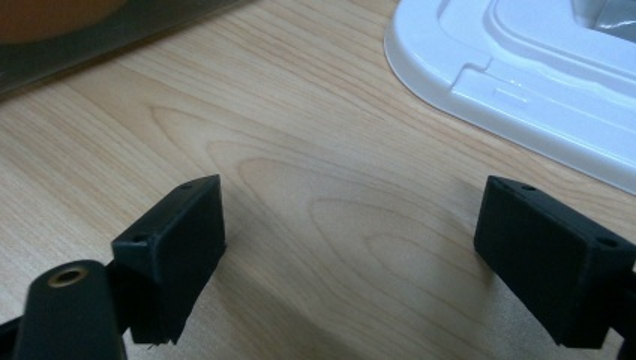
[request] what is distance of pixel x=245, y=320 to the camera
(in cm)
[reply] 9.2cm
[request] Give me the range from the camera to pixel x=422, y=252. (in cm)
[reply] 10.0cm
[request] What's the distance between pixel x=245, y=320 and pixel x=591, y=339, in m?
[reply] 0.079m
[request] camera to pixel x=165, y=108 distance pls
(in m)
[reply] 0.129m
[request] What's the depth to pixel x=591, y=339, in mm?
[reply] 63mm
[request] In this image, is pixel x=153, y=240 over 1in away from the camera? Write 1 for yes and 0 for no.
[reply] 1
